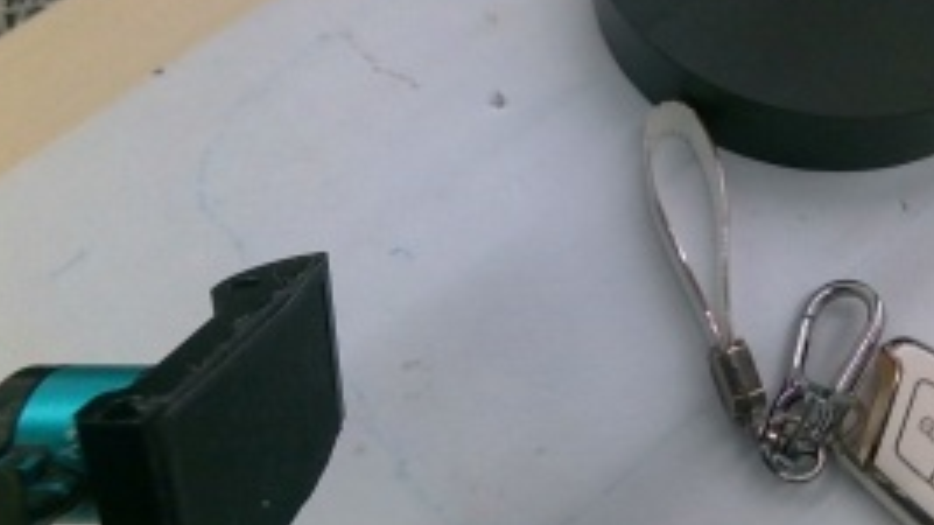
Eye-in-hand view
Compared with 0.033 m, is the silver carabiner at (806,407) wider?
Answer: No.
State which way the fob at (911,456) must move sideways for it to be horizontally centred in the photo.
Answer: Left.
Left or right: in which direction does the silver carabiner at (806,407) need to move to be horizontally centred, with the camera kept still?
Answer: Left.
